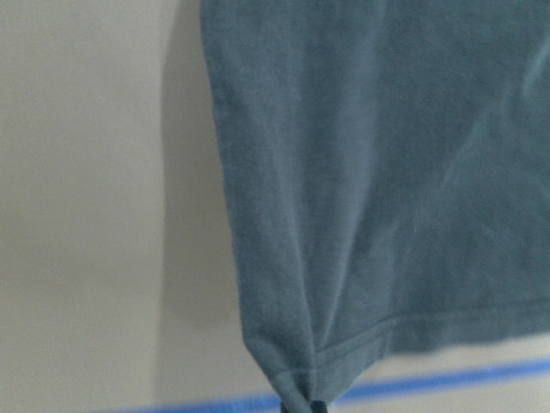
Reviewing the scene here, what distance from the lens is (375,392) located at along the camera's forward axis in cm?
21.6

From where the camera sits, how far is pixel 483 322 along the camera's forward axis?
0.223 meters

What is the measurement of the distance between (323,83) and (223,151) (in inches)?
2.33

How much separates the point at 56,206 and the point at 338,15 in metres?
0.150

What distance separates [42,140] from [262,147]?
9.0 cm

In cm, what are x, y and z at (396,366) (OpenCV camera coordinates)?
(6.6, 8.6, 21.8)

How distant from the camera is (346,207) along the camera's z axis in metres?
0.193

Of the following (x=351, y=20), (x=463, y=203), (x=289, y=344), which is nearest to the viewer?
(x=289, y=344)

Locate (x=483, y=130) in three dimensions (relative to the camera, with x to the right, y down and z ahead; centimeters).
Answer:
(11.1, -4.2, 21.3)

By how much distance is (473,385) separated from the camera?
0.233 meters

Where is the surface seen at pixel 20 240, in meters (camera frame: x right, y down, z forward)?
(-0.104, 0.013, 0.163)

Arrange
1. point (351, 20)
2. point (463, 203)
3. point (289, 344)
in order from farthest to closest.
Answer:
1. point (463, 203)
2. point (351, 20)
3. point (289, 344)

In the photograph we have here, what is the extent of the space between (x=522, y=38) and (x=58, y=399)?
0.285 m

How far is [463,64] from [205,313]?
0.180 m

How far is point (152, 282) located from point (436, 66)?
175mm

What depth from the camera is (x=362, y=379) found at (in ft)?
0.699

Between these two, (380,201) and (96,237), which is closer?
(96,237)

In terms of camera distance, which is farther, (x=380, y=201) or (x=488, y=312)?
(x=488, y=312)

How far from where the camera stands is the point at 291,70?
0.181 metres

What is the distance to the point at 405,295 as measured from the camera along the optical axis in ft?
0.704

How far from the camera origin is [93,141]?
16.7cm

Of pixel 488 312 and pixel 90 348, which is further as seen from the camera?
pixel 488 312

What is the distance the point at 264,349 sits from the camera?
157 mm
